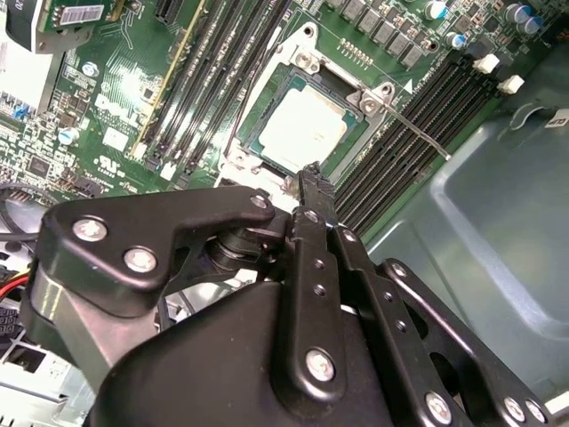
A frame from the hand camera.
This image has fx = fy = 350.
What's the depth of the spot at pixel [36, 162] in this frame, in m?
0.226 metres
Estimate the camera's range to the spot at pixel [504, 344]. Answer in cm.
14.4 centimetres
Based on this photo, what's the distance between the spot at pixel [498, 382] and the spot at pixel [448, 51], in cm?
17.3 centimetres
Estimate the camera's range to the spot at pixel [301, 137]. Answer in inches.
8.3 inches
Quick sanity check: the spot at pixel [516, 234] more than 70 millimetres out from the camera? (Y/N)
Y
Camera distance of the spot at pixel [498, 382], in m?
0.089 metres
